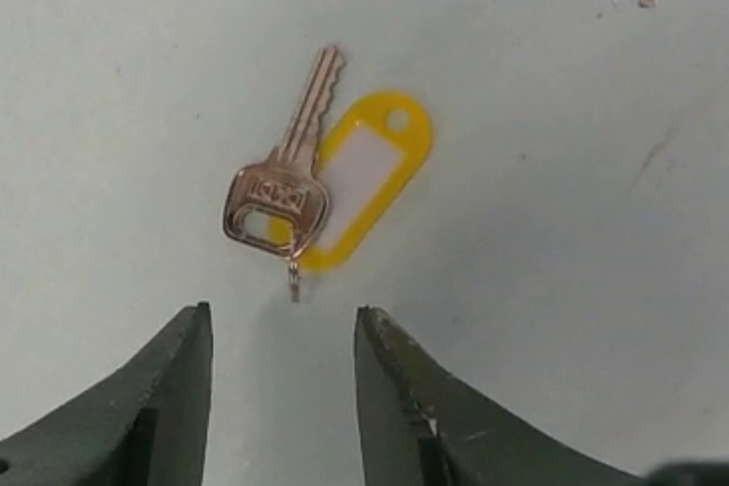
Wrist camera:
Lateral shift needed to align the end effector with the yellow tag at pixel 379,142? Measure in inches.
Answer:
Right 0.9 inches
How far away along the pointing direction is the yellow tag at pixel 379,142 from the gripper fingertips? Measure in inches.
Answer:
2.1 inches
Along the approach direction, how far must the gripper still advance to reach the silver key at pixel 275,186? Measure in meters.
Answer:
0.045 meters
